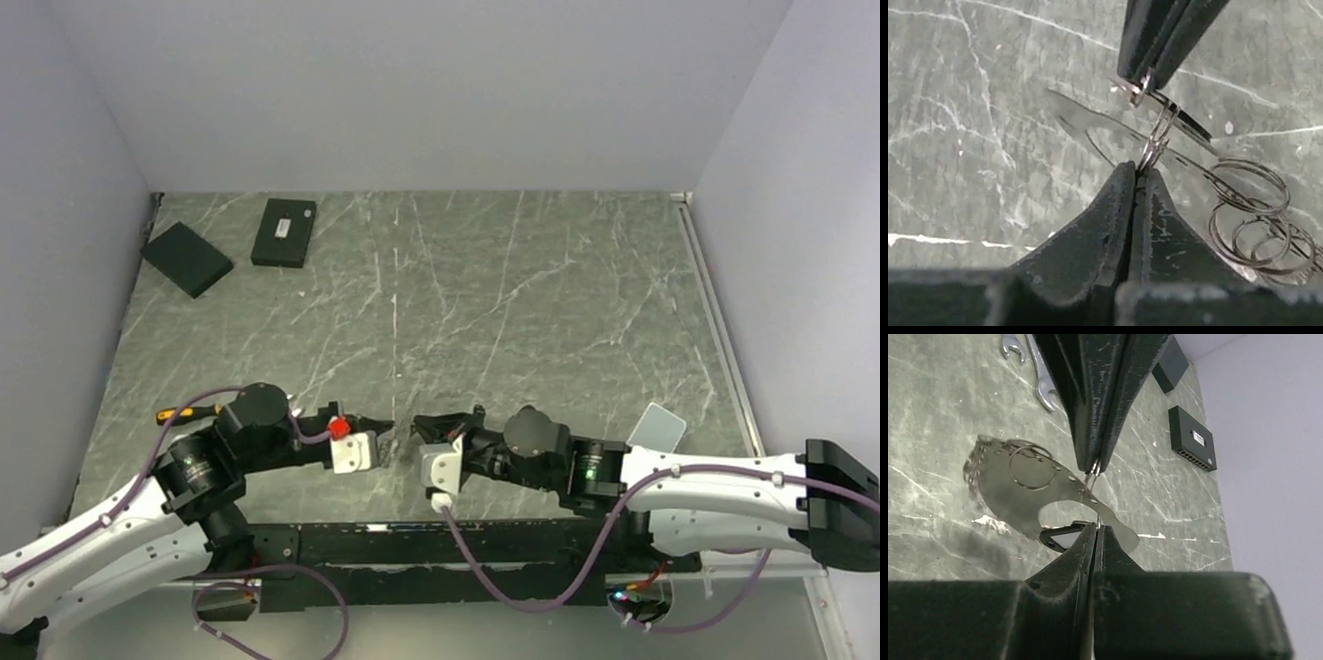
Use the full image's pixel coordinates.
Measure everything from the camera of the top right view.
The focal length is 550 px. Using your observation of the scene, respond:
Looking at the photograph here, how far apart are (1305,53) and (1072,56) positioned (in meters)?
0.178

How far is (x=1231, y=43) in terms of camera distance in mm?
352

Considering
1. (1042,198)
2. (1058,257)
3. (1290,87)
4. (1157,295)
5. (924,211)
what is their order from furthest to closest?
(924,211), (1042,198), (1290,87), (1058,257), (1157,295)

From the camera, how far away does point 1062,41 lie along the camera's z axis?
43.3cm

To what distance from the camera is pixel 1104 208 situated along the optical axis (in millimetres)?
111

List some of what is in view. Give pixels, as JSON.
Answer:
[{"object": "keyring", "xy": [1153, 141]}]

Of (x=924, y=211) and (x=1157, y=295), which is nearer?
(x=1157, y=295)

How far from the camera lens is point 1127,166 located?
143mm

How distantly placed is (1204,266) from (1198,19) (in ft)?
0.246

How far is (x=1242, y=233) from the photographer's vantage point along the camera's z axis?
0.316 m

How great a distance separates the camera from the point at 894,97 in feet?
1.723

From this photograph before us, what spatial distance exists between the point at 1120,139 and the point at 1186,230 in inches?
11.13

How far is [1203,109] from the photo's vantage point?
0.351 meters

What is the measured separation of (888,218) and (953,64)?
14.0cm

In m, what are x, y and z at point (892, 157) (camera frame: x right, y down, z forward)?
(-0.183, -0.006, 0.502)

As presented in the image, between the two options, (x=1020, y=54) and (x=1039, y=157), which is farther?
(x=1020, y=54)

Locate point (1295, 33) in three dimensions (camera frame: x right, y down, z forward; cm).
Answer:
(11.9, -8.0, 32.9)

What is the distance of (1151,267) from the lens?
0.083 m
